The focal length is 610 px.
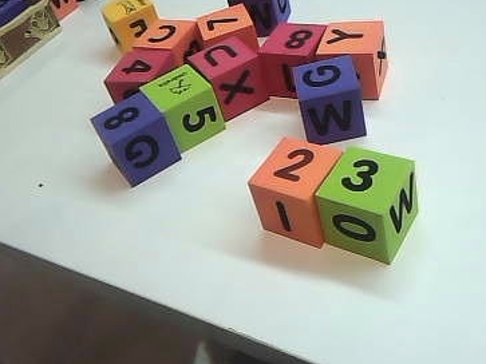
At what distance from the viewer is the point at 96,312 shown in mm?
1471

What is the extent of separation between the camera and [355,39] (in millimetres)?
518

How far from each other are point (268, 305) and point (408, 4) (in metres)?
0.39

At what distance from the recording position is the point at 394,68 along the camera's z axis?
0.56 metres

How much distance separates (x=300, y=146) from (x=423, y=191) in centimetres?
9.8

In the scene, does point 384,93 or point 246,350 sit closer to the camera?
point 246,350

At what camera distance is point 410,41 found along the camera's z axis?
58.3 centimetres

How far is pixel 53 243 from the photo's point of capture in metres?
0.51

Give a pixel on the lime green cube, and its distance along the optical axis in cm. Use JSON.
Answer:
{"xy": [367, 203], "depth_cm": 38.2}

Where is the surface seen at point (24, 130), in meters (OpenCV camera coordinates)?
(-0.224, -0.053, 0.638)

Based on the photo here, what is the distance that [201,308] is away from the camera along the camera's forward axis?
16.54 inches

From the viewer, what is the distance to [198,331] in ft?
1.38

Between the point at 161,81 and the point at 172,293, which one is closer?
the point at 172,293

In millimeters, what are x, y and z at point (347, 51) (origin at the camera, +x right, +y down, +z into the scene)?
(88, -111, 507)

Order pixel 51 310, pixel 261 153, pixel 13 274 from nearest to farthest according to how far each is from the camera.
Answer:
pixel 261 153
pixel 51 310
pixel 13 274

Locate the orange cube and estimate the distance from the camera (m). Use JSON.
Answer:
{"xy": [294, 189], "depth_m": 0.406}

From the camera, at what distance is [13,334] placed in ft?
4.88

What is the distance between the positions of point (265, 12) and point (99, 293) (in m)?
0.34

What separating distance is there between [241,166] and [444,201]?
0.17 m
